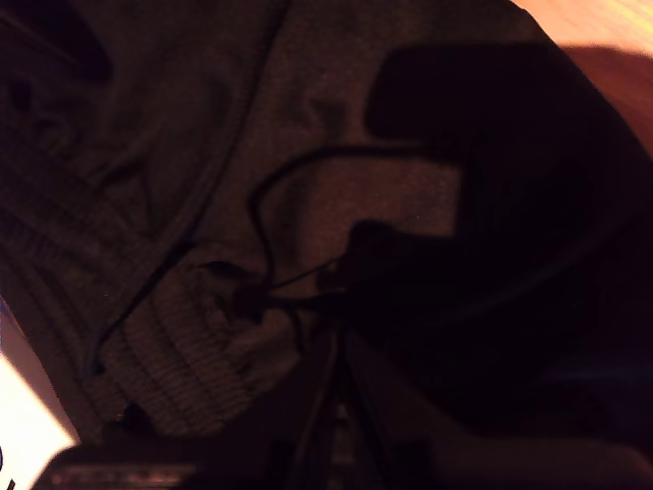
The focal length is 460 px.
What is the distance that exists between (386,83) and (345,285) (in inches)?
2.98

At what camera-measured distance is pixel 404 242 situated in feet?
0.548

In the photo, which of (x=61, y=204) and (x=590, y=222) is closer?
(x=590, y=222)

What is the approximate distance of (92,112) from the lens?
22.8cm

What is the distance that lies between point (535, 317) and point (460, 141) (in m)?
0.063

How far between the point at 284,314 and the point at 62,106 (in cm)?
15.8

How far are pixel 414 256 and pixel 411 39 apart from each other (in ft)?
0.248

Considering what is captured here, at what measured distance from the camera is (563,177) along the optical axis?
146 mm

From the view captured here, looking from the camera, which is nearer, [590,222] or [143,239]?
[590,222]

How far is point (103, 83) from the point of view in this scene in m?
0.222

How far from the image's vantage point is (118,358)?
228mm

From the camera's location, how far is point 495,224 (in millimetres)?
154

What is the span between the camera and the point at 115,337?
0.750 ft

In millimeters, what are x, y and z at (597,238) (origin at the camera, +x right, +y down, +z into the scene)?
(81, -2, 142)

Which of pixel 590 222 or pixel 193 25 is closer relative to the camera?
pixel 590 222

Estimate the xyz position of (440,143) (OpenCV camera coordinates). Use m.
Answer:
(0.037, -0.035, 0.160)

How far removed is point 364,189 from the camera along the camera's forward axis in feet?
0.563

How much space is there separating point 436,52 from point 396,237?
6.5cm

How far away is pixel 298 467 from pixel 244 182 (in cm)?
13.7

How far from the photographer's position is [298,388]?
95mm

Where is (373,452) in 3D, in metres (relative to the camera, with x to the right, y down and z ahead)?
(0.008, 0.039, 0.088)
